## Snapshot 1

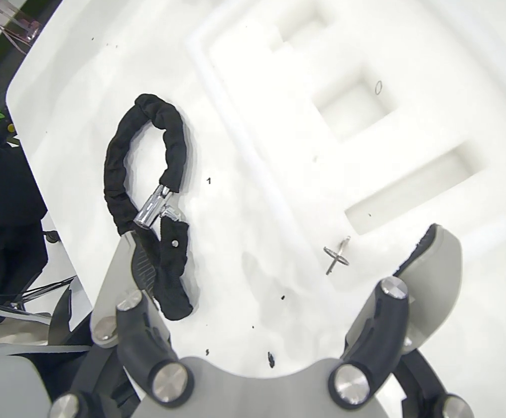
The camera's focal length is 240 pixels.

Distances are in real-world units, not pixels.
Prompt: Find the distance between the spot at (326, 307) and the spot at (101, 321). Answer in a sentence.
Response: My estimate is 188 millimeters.

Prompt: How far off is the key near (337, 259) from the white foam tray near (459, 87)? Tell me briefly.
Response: Estimated: 159 millimeters.

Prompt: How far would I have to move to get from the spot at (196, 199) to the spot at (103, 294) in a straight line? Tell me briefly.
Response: Looks like 194 millimeters.

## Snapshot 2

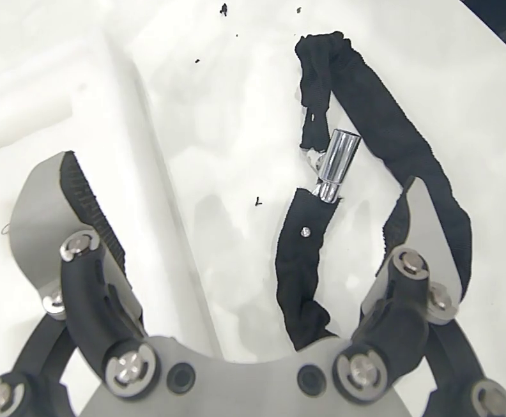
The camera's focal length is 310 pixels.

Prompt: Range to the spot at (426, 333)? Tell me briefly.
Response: Around 75 millimeters.

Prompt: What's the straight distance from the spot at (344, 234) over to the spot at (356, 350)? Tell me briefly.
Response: 164 millimeters or so.

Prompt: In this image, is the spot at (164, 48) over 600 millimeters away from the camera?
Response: No

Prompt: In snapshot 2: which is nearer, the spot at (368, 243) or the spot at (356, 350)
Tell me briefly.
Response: The spot at (356, 350), I think.

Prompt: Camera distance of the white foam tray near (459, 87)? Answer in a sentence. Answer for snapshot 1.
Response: The camera is 161 millimeters from the white foam tray near (459, 87).

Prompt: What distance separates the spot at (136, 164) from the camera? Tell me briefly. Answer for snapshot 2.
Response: 220 millimeters from the camera.

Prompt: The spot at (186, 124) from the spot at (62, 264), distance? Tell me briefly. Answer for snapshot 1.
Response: approx 1325 millimeters

